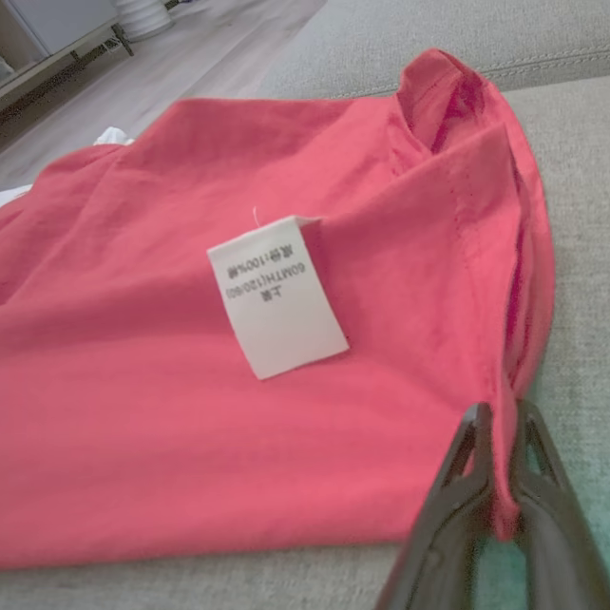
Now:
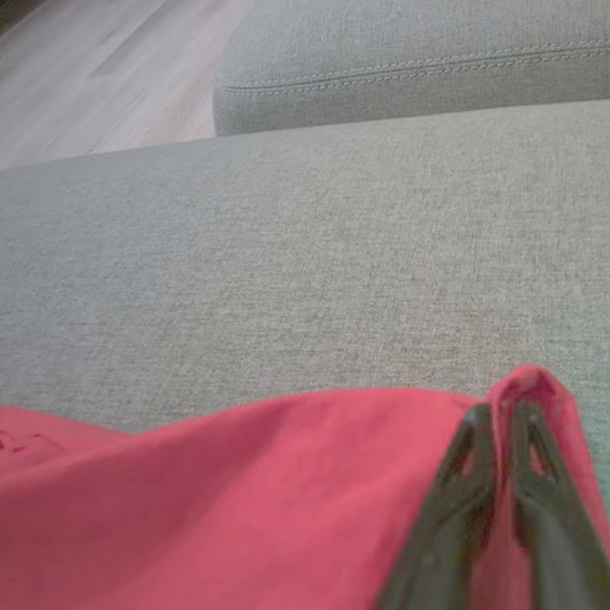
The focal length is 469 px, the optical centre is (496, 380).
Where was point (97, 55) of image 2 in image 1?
[134, 128]
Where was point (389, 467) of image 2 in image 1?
[422, 275]
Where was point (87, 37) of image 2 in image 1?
[125, 113]
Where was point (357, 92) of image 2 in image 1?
hidden
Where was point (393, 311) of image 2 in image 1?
hidden
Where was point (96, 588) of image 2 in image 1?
[162, 396]
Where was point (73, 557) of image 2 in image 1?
[143, 373]
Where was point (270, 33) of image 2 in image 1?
[301, 65]
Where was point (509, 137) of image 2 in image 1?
[514, 97]
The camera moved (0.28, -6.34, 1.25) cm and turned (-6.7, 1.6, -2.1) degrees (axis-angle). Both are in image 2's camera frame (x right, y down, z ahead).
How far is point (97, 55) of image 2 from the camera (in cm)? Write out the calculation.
In image 1: (134, 128)
Lens distortion: too large to triangulate
Depth ~ 134.6 cm
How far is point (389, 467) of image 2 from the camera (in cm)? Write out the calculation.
In image 1: (422, 275)
Lens distortion: small
Without the rotation = (422, 275) rotated by (6.7, -1.6, 2.1) degrees = (411, 212)
Shift in y = 212 - 467 = -255 px
Pixels from centre = 212 - 380 = -168 px
Depth = (focal length * move down - pixels from centre * move ahead) / shift = (469 * (-6.34) - (-168) * 1.25) / (-255) = (-2973.46 - (-210)) / (-255) = -2763.46 / (-255) = 10.8 cm
